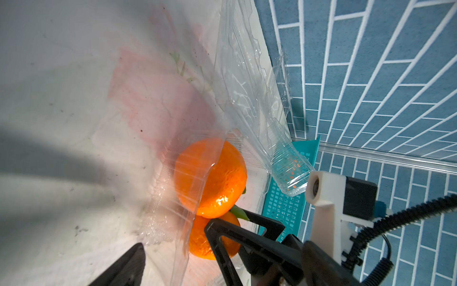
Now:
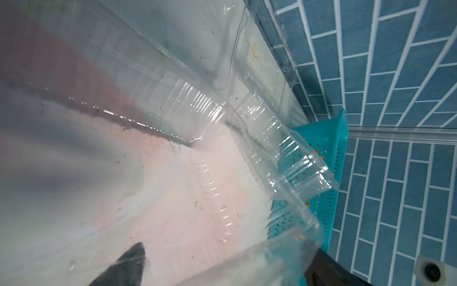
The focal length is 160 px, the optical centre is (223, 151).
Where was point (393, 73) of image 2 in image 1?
[350, 112]
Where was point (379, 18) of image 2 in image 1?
[346, 83]
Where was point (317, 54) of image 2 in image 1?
[306, 92]
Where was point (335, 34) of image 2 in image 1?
[320, 84]
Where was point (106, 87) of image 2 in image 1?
[216, 124]
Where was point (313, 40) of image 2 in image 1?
[305, 84]
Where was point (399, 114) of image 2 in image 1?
[351, 136]
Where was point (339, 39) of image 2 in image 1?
[322, 87]
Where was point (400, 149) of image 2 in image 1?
[350, 161]
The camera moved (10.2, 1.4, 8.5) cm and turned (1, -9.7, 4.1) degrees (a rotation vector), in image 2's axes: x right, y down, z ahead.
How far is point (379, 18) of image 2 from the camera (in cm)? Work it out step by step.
Match in image 1: (346, 83)
Lens distortion: small, but non-square pixels can throw off triangulation
Estimated depth ~ 22.0 cm
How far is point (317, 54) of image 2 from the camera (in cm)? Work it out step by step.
Match in image 1: (306, 92)
Lens distortion: small, but non-square pixels can throw off triangulation
Estimated depth ~ 30.2 cm
